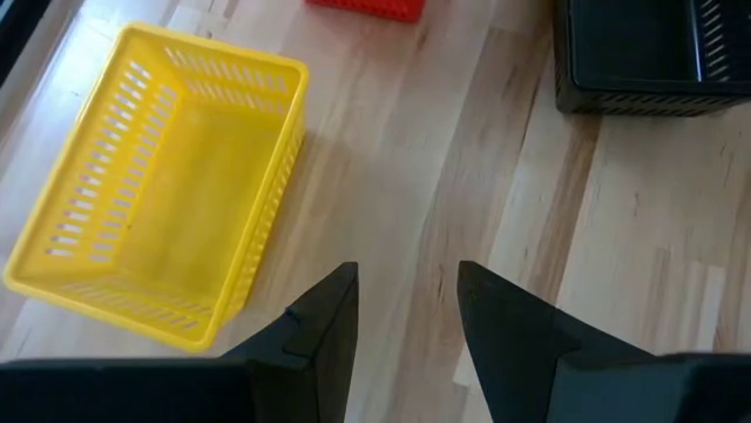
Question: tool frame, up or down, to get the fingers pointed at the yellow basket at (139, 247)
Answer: down

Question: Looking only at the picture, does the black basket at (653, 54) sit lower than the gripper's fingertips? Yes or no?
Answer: No

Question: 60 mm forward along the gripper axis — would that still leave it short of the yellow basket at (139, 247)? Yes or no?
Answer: Yes

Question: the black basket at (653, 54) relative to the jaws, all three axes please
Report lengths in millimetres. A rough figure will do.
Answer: 176 to the right, then 71 up, then 182 forward

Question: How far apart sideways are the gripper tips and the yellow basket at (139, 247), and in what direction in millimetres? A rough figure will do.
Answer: 168 to the left

